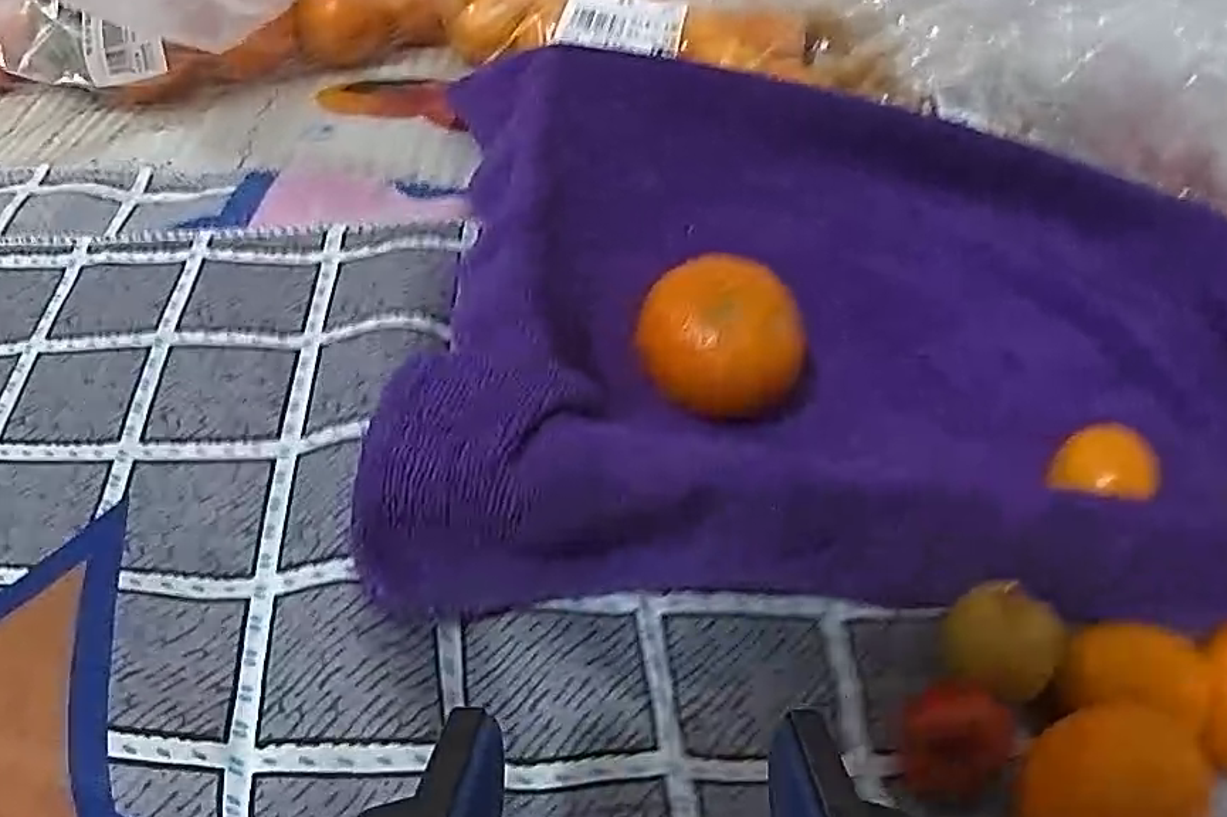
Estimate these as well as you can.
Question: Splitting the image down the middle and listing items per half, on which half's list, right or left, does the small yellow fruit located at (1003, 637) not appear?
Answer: left

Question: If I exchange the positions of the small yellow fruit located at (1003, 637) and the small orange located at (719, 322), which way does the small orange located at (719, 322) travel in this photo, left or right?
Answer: right

